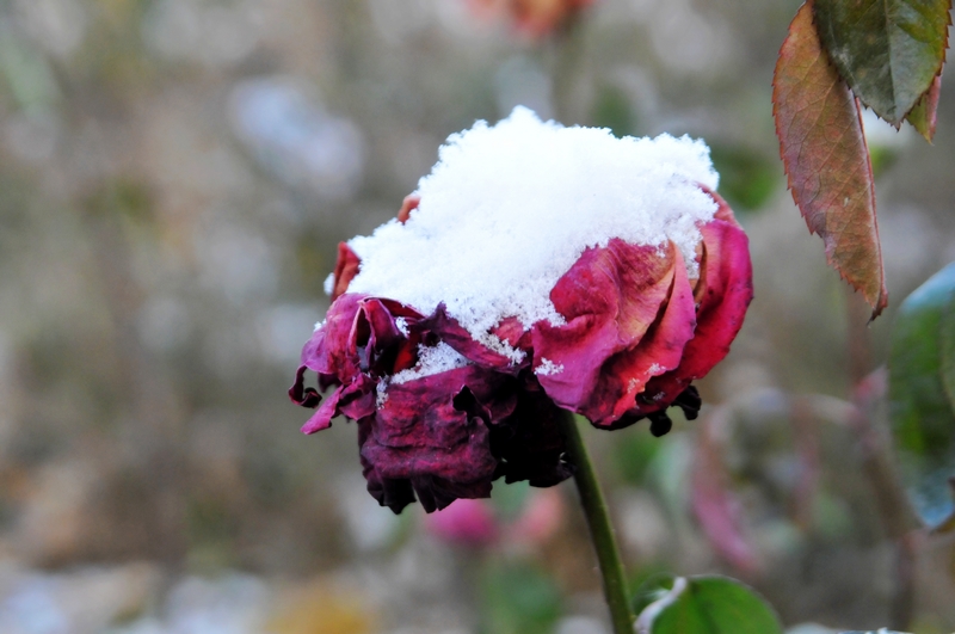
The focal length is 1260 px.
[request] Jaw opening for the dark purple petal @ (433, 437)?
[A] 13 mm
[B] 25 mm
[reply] B
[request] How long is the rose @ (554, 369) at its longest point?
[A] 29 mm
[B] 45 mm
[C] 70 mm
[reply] C
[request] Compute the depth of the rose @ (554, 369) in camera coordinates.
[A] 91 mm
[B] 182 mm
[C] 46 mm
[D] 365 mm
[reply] B
